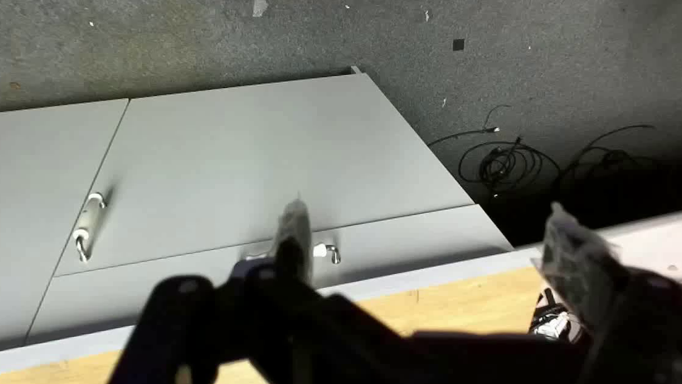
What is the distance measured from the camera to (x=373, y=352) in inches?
3.21

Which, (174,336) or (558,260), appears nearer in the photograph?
(174,336)

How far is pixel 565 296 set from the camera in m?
0.147

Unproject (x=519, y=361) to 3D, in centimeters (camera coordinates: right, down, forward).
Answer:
(3.6, 3.4, 9.0)

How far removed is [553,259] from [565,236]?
1.2 centimetres

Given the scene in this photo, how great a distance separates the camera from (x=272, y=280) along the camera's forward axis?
0.112 meters

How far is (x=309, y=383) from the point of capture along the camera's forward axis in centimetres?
9.9

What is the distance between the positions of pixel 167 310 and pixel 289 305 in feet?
0.088

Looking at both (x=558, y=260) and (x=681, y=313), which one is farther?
(x=558, y=260)

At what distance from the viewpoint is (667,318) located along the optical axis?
0.095m

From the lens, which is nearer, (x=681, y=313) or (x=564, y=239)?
(x=681, y=313)

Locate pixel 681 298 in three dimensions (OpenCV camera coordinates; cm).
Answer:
(8.5, 2.7, 11.2)

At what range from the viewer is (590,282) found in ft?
0.434

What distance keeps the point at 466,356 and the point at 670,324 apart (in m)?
0.043

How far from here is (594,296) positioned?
0.430 ft

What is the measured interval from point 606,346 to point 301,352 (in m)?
0.061

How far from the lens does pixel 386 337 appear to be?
0.086 metres

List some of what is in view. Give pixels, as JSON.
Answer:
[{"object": "small metal handle", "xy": [90, 219]}]
